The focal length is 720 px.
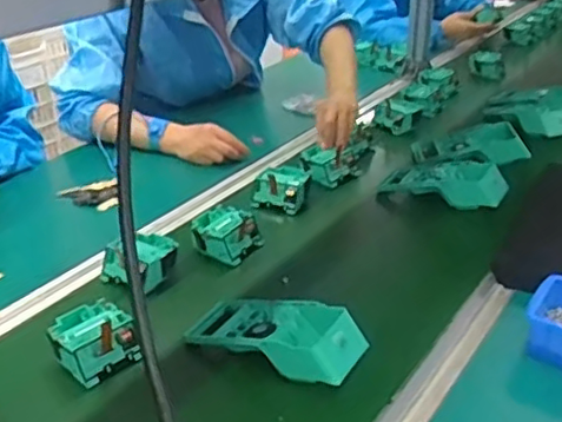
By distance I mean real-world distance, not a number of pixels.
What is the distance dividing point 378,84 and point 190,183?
0.615 metres

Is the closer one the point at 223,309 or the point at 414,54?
the point at 223,309

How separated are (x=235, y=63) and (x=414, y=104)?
364 mm

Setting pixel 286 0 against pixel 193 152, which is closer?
pixel 193 152

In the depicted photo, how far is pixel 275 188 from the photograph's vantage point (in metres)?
1.047

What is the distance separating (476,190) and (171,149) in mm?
503

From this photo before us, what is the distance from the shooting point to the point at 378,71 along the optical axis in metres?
1.640

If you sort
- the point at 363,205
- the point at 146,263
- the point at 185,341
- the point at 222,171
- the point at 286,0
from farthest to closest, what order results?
the point at 286,0, the point at 222,171, the point at 363,205, the point at 146,263, the point at 185,341

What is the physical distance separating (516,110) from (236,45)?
1.793ft

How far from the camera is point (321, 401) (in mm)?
686

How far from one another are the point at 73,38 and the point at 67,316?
2.194 ft

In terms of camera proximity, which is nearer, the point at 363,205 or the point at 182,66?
the point at 363,205

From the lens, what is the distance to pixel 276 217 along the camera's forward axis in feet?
3.434

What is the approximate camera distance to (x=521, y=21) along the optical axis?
1.875m

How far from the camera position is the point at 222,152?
1.161m

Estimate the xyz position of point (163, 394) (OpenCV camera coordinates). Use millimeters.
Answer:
(-41, 64, 251)

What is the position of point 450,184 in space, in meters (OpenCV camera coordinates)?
(0.254, -0.040, 1.068)

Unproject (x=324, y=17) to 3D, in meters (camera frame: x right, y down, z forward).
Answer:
(0.078, -0.347, 1.283)

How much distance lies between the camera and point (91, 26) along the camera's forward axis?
126.1 centimetres

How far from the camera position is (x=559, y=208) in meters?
1.009

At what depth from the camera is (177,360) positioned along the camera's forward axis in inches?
29.98

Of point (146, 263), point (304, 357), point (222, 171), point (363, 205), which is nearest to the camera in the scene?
point (304, 357)

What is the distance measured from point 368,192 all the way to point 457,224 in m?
0.148
